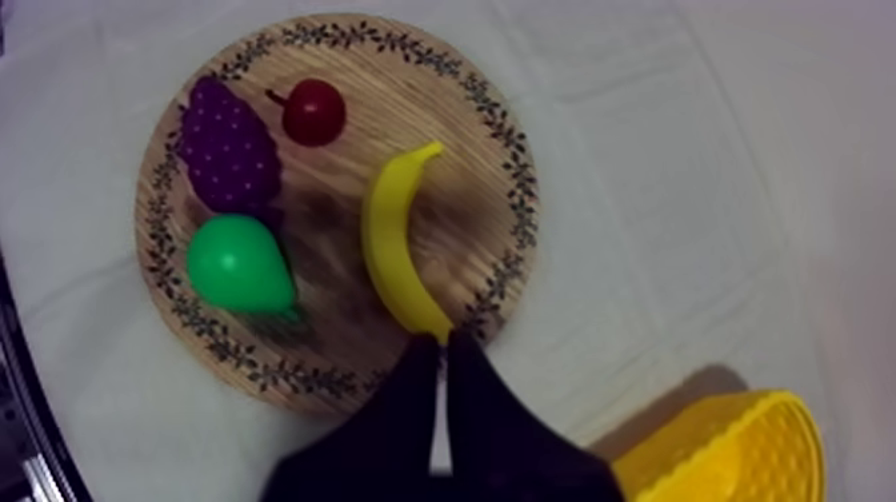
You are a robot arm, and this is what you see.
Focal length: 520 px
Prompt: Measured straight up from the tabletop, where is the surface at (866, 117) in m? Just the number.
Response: 0.13

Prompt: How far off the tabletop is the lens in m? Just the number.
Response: 0.37

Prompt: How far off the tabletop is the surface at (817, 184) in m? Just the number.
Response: 0.06

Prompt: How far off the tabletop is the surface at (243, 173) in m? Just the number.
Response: 0.04

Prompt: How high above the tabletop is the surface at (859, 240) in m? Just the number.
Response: 0.08

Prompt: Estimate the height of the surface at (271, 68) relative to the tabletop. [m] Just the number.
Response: 0.00

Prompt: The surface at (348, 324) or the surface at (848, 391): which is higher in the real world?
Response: surface at (848, 391)

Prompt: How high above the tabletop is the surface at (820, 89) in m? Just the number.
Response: 0.10

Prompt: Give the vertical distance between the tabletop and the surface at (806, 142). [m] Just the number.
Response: 0.06

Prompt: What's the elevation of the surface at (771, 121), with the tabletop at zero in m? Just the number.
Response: 0.03

